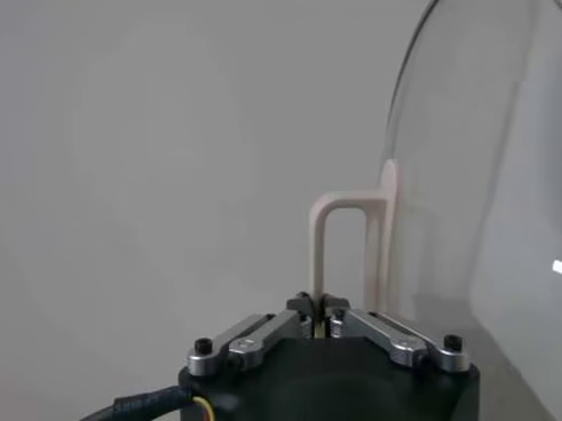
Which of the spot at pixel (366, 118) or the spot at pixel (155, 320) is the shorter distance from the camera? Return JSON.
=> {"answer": "spot at pixel (366, 118)"}
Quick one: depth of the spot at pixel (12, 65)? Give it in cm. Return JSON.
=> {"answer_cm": 59.1}
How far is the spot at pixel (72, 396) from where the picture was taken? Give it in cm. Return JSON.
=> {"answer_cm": 71.1}
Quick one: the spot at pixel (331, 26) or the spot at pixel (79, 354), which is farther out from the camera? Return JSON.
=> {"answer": "spot at pixel (79, 354)"}
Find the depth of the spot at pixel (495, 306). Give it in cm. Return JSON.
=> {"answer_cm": 49.4}
